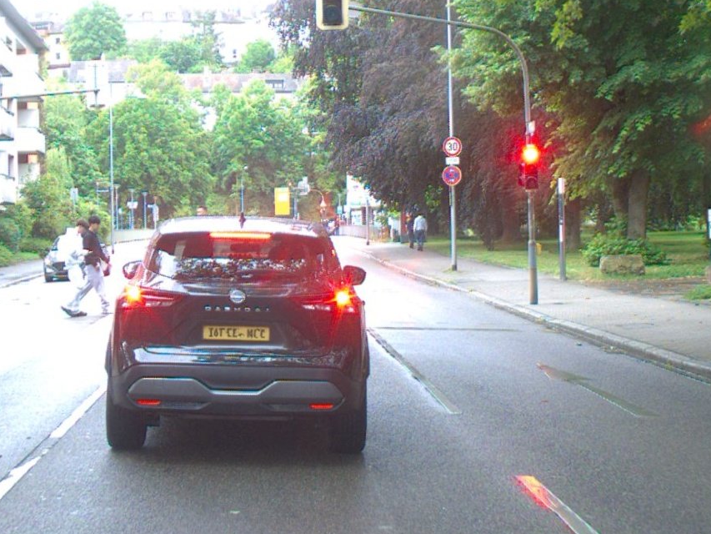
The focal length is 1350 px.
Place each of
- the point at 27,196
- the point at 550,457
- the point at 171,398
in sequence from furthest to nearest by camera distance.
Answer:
the point at 27,196
the point at 550,457
the point at 171,398

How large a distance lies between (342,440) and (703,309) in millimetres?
15396

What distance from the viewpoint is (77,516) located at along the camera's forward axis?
717cm

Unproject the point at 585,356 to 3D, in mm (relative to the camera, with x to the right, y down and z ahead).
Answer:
(2945, 1094, 17491)

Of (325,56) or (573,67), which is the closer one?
(573,67)

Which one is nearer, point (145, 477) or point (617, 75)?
point (145, 477)

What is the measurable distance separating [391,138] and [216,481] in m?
50.2

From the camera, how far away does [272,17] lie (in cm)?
6776

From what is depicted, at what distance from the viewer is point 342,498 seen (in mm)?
7987

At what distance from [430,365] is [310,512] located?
320 inches

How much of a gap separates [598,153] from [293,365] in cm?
3040

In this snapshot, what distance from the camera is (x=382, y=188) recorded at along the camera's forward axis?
64.9 meters

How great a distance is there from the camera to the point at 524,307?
1041 inches

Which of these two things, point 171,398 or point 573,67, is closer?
point 171,398

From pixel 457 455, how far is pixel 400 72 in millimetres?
44798

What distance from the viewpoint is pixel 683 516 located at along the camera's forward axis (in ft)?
24.8

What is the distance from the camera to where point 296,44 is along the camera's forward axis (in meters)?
67.6

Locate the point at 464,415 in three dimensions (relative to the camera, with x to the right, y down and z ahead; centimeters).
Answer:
(92, 119, 1143)

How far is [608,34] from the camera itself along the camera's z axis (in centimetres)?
3778

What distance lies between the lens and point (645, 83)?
36072 mm

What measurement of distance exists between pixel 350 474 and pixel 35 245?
5996 centimetres

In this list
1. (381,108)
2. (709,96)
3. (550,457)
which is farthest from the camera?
(381,108)

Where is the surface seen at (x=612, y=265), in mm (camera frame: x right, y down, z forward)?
(6461, -39, 34342)
